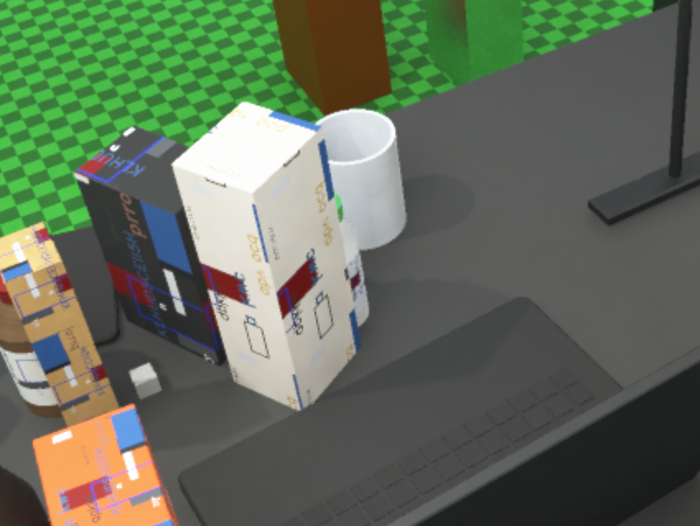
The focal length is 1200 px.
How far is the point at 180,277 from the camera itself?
904 millimetres

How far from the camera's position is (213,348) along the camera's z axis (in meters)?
0.944

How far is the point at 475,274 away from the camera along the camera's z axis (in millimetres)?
997

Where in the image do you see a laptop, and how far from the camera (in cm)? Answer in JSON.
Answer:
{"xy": [432, 446], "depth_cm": 85.6}

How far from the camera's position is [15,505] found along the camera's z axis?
68.6 centimetres

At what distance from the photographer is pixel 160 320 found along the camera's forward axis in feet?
3.183

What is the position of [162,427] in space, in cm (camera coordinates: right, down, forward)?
(-14.2, 12.4, 91.9)

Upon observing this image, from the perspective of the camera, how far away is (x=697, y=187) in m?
1.041

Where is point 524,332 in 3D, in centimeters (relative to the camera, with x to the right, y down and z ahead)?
(13.5, 5.3, 92.6)

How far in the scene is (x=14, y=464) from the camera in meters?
0.912

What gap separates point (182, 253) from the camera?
879 mm
